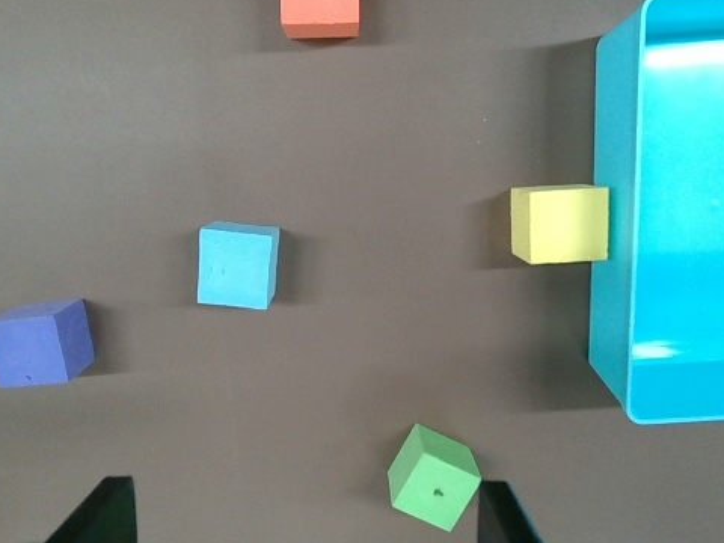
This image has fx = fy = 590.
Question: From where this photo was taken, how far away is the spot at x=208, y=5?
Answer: about 0.493m

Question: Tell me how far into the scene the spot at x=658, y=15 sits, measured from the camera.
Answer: about 0.451m

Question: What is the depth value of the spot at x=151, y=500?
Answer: about 0.581m

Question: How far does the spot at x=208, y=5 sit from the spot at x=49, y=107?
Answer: about 0.167m

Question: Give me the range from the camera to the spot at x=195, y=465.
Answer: about 0.575m

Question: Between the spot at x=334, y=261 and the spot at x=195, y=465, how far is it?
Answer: about 0.249m

